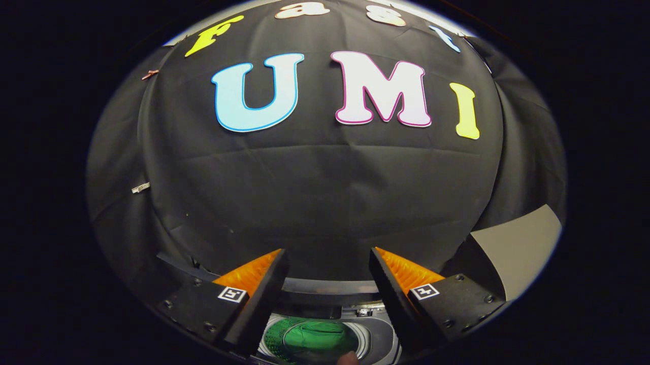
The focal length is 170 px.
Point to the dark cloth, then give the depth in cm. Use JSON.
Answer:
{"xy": [325, 193], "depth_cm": 54.3}

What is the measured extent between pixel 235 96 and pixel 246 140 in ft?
0.609

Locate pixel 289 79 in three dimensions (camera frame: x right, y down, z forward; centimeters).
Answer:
(-12.2, -38.9, 39.2)

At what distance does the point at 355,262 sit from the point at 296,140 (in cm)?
62.6

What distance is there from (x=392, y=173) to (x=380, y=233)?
0.924 feet

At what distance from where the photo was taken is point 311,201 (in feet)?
1.808

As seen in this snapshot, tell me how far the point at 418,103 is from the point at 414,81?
104 millimetres

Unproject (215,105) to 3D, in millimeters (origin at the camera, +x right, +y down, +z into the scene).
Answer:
(-383, -326, 393)

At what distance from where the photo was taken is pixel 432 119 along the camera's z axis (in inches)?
18.16

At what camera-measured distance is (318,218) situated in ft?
1.895

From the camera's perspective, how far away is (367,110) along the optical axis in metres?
0.450

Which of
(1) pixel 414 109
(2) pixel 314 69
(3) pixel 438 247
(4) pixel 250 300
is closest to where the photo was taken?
(4) pixel 250 300

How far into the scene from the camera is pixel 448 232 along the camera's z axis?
2.191 feet

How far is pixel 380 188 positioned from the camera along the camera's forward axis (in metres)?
0.550

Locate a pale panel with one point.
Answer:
[518, 248]

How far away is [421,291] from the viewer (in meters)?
0.064

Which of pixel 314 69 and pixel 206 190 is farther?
pixel 206 190

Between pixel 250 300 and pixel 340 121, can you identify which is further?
pixel 340 121

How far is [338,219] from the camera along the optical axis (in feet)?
1.919

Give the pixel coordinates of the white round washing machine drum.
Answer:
(367, 336)
